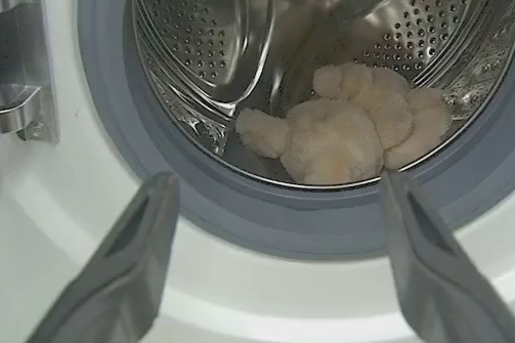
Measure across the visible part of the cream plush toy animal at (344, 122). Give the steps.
Physical size ≈ 26.0 cm
Opposite edges: (256, 152), (439, 91)
Apparent size = sqrt((439 - 256)^2 + (152 - 91)^2) = 193 px
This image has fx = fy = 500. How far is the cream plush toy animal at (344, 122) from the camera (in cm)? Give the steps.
Distance from the camera = focal length * physical size / apparent size = 500 * 26.0 / 193 = 67.4 cm
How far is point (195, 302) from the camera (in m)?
0.433
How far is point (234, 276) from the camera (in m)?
0.425
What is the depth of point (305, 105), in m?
0.649
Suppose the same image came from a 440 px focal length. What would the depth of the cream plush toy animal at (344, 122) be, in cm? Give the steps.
Distance from the camera = focal length * physical size / apparent size = 440 * 26.0 / 193 = 59.3 cm
